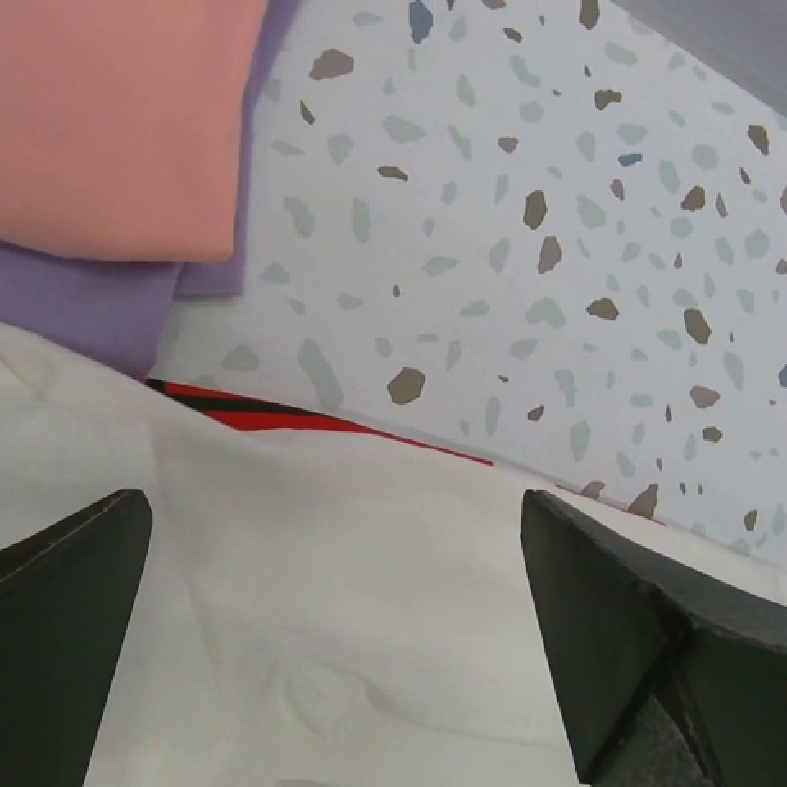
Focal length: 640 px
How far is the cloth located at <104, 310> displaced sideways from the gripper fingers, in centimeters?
left 8.1 centimeters
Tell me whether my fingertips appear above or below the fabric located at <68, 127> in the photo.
below
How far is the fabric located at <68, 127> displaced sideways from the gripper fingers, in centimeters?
left 8.3 centimeters
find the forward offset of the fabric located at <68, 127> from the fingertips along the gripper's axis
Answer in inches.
4.4 inches
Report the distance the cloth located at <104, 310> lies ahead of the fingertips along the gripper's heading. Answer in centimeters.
8.7 centimeters
